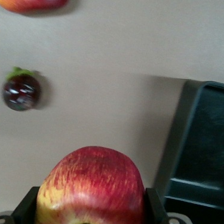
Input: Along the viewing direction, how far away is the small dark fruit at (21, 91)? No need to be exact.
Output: Roughly 14 inches
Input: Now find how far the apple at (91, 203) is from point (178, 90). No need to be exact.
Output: Roughly 12 inches
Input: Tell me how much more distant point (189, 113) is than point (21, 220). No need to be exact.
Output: Roughly 7 inches
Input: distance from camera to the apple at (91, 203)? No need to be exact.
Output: Roughly 5 inches
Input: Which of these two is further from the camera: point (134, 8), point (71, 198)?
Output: Point (134, 8)
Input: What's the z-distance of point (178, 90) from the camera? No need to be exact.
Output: Roughly 15 inches
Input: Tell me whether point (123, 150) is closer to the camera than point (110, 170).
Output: No
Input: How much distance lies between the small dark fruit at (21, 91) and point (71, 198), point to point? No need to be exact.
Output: Roughly 10 inches
